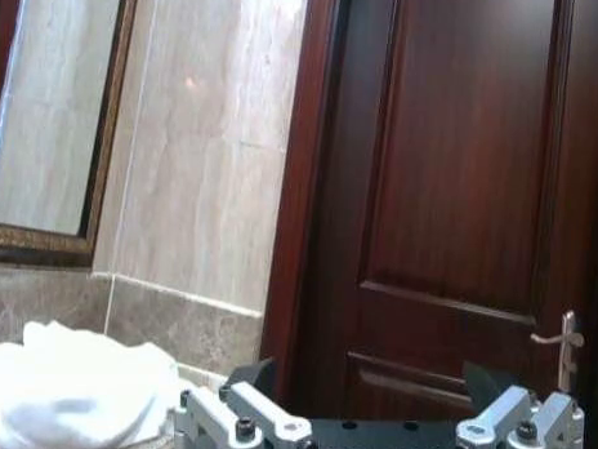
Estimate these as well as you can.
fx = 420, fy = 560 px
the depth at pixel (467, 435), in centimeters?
It's about 12.2 cm away.
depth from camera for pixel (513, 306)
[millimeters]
It's roughly 959 mm from the lens.
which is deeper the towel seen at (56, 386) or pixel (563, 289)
Pixel (563, 289), it's more distant.
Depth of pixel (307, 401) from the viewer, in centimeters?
About 102.6 cm from the camera.
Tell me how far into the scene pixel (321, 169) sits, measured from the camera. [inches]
It's about 39.9 in away.
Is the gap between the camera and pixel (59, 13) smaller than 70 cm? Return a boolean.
False
